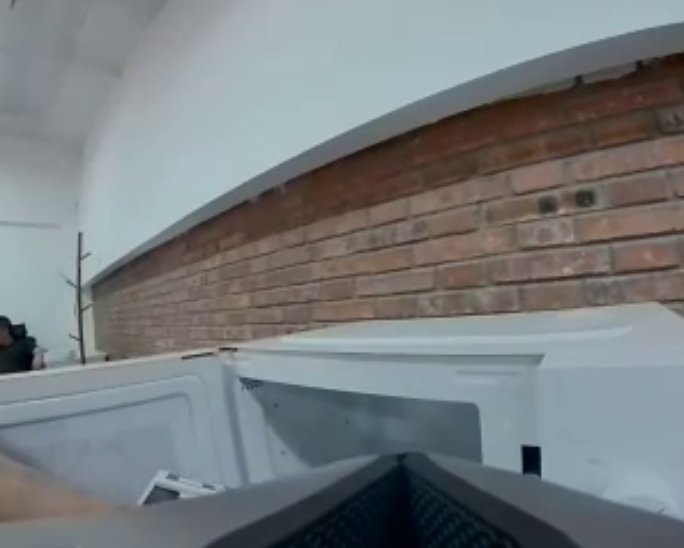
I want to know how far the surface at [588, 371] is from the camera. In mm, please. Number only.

125

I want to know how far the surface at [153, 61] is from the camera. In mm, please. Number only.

1857

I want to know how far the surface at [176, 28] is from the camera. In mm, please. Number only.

1636

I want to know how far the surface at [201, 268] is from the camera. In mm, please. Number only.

1529

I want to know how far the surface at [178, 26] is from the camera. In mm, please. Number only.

1615

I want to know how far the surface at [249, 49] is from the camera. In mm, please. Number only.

1063

